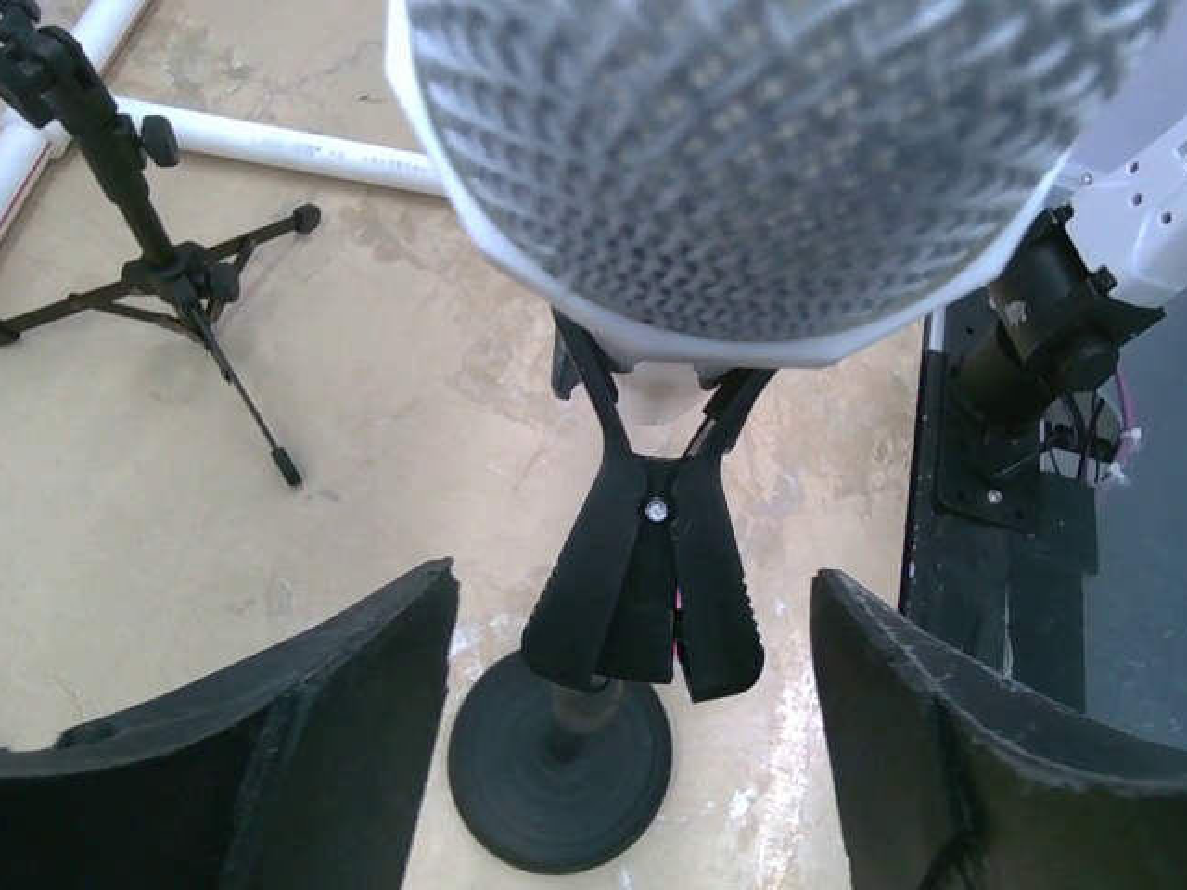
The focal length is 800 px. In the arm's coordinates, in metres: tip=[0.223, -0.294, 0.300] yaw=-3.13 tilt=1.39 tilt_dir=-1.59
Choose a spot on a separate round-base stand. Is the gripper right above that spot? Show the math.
Separate round-base stand: pixel (557, 759)
Going straight down, the gripper lands at: (565, 794)
Error right in the picture ~ -0.005 m
Error up in the picture ~ 0.015 m
Picture right, in the arm's axes = (cos(yaw), sin(yaw)) = (cos(-3.13), sin(-3.13)) = (-1.000, -0.012)
Picture up, in the arm's axes = (-sin(yaw), cos(yaw)) = (0.012, -1.000)
Move = error right * picture right + error up * picture up = -0.005 * (-1.000, -0.012) + 0.015 * (0.012, -1.000) = (0.005, -0.015) m
Goal = tip + move = (0.223, -0.294) + (0.005, -0.015) = (0.228, -0.309) m
Distance to move = sqrt(0.005**2 + (-0.015)**2) = 0.016 m
Lined up (within 0.02 m)? 0.016 < 0.02, so yes
